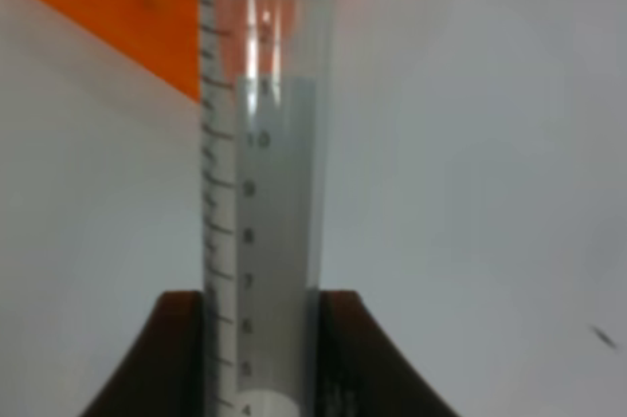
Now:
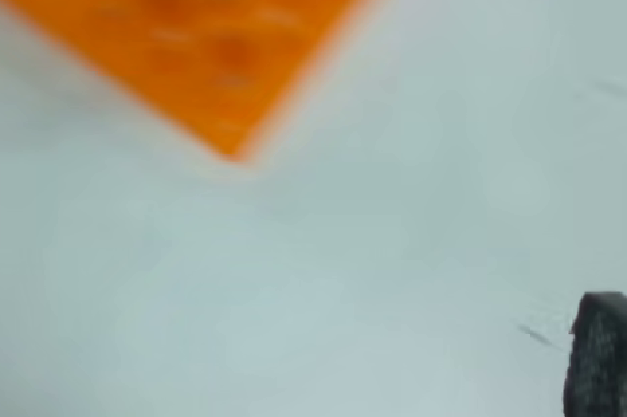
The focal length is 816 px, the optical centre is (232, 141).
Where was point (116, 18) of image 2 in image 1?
out of view
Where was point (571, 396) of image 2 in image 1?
on the gripper
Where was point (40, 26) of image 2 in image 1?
out of view
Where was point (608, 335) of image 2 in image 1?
on the gripper
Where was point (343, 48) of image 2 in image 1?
out of view
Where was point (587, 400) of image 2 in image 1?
on the gripper
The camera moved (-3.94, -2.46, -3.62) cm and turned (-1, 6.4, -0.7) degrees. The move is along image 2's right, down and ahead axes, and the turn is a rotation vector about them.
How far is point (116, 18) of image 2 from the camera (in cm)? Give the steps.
In image 1: out of view, so can't triangulate
Depth ≈ 35.4 cm
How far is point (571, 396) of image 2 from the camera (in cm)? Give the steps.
In image 1: it moves with the camera, so can't triangulate
Depth ≈ 12.3 cm
